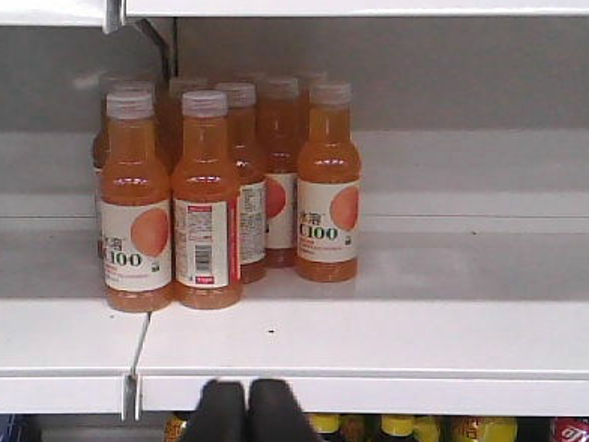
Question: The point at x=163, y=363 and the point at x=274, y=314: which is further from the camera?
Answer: The point at x=274, y=314

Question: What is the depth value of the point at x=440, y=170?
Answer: 90.0 centimeters

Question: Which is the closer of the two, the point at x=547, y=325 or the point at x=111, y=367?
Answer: The point at x=111, y=367

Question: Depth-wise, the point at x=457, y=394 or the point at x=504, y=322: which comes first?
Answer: The point at x=457, y=394

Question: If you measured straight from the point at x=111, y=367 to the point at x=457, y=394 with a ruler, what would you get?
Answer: 27.4 centimeters

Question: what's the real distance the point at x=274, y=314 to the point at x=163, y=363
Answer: 12.8 centimeters

